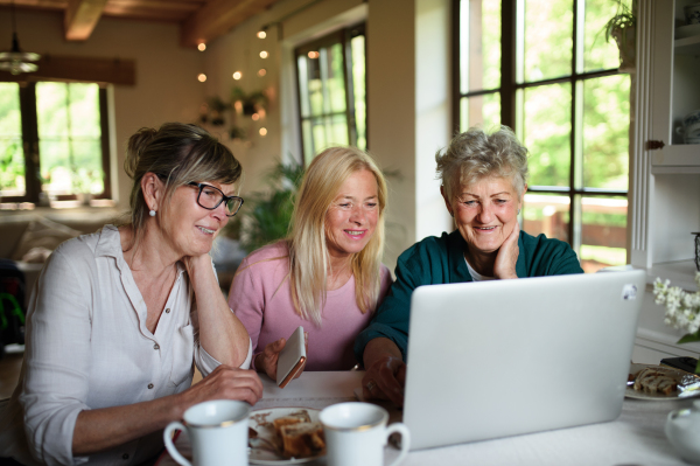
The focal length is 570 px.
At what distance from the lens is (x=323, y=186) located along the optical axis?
5.55 feet

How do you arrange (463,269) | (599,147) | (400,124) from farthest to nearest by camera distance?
(400,124)
(599,147)
(463,269)

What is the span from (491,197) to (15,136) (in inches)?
255

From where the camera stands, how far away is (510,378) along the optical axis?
0.87m

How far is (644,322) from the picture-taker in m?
1.92

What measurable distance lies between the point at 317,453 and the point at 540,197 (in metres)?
2.36

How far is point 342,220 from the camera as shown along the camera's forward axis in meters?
1.68

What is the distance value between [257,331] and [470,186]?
76 cm

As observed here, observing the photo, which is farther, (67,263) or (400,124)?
(400,124)

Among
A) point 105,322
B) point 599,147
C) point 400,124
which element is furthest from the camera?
point 400,124

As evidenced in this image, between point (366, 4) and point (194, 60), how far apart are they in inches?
161

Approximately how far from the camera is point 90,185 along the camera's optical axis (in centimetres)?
682

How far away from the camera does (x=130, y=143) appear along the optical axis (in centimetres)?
138

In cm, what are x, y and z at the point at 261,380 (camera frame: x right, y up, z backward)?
(-20, -33, -128)

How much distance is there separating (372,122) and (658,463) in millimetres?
3229

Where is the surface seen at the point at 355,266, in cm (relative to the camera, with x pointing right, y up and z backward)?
(2, -11, -177)

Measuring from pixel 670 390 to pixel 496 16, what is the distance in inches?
98.0

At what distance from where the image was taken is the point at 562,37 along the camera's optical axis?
2.72 m

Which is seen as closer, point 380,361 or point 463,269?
point 380,361

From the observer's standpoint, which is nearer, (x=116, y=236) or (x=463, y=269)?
(x=116, y=236)

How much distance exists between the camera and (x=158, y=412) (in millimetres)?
1018

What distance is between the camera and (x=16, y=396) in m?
1.26

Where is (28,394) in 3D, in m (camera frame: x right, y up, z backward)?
(-0.59, -0.30, -1.05)
